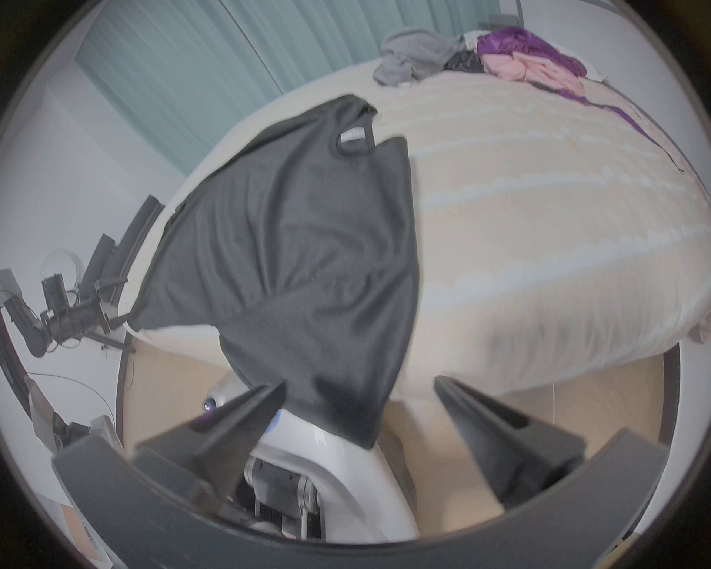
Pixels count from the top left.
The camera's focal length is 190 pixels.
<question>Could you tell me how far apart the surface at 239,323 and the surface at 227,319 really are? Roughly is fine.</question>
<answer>Close to 2 cm.</answer>
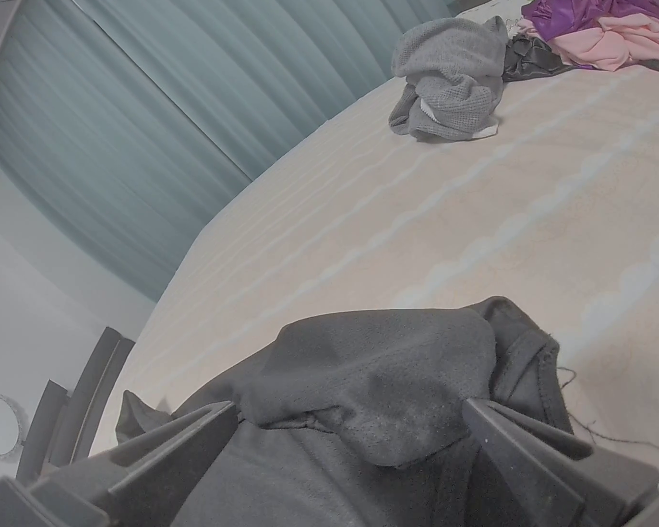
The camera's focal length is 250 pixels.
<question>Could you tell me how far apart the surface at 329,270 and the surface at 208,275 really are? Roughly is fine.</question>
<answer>Close to 41 cm.</answer>
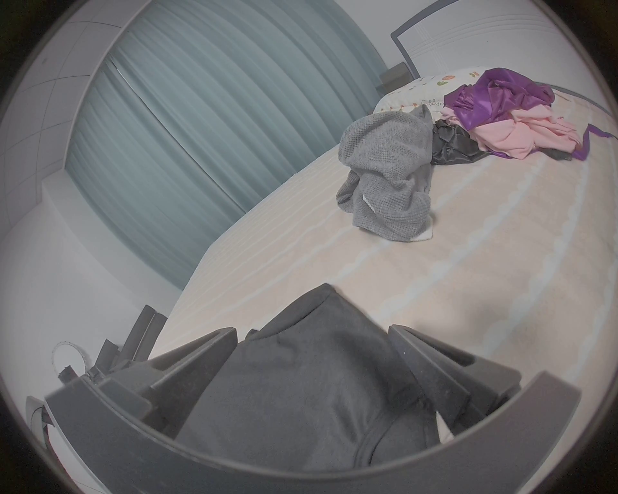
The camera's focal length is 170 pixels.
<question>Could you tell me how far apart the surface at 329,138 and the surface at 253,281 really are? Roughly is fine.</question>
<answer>Close to 124 cm.</answer>
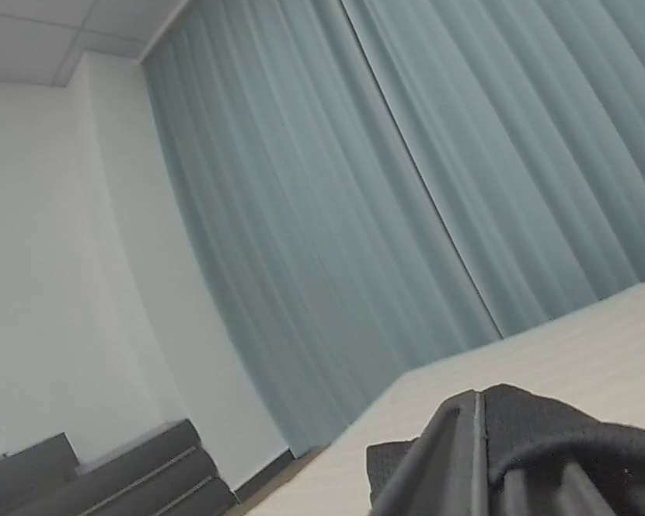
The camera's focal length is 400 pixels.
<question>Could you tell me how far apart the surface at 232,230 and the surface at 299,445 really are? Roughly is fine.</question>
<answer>Close to 135 cm.</answer>
